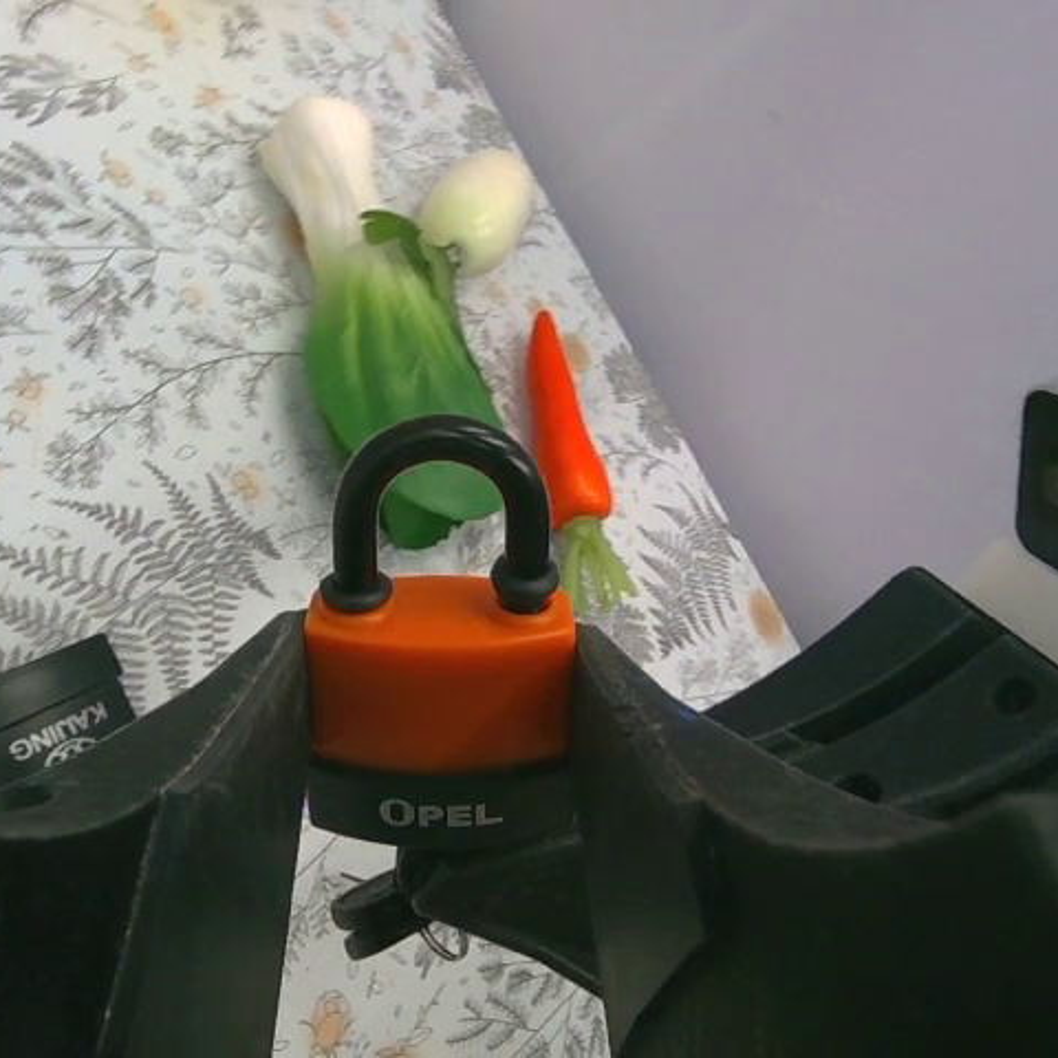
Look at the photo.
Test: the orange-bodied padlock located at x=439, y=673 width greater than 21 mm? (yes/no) yes
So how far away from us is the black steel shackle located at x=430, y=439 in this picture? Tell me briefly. Estimated at 123 mm.
